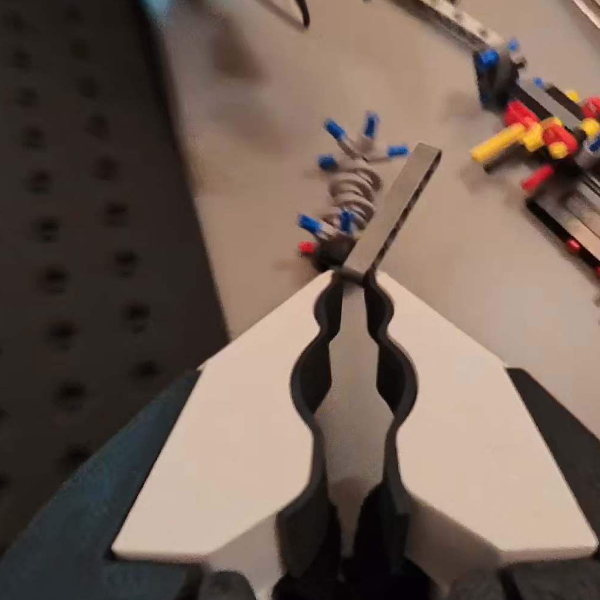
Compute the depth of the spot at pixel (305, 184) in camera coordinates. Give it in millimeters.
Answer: 216
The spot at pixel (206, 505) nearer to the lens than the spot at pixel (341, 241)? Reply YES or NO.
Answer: YES.
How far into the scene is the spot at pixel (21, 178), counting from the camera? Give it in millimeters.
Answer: 199
